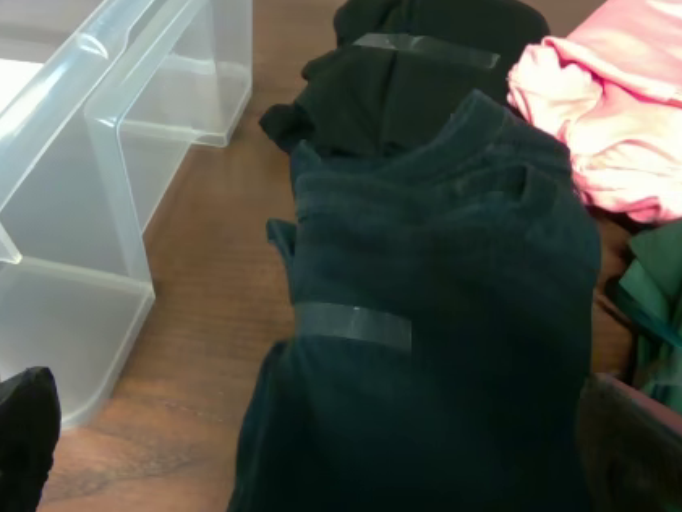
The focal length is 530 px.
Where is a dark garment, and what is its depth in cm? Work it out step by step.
Location: (441, 240)
Edges: (292, 300), (588, 314)
Span in the image = √((588 - 292)² + (314 - 300)²) = 296 px
Real span ≈ 11.9 cm
Distance = focal length · real span / span in the image = 530 · 11.9 / 296 = 21.3 cm
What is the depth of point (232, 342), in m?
0.234
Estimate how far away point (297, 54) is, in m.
0.373
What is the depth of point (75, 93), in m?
0.136
